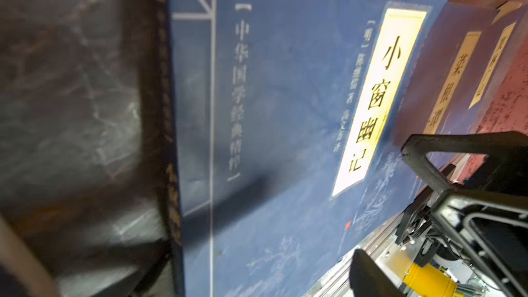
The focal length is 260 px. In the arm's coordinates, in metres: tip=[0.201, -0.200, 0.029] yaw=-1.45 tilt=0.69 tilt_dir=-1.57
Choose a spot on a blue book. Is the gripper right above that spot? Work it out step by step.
Blue book: pixel (293, 24)
Spot straight below the gripper: (240, 241)
Offset right in the image ≈ 0.021 m
Offset up in the image ≈ 0.076 m
Image right, in the arm's axes = (cos(yaw), sin(yaw)) = (cos(-1.45), sin(-1.45)) = (0.121, -0.993)
Image up, in the arm's axes = (-sin(yaw), cos(yaw)) = (0.993, 0.121)
Move = offset right × image right + offset up × image up = 0.021 × (0.121, -0.993) + 0.076 × (0.993, 0.121) = (0.078, -0.012) m
Target = tip + move = (0.201, -0.200) + (0.078, -0.012) = (0.279, -0.212) m
Length of the move = √(0.078² + (-0.012)²) = 0.079 m
Lined up (within 0.02 m)? 0.079 ≥ 0.02, so no
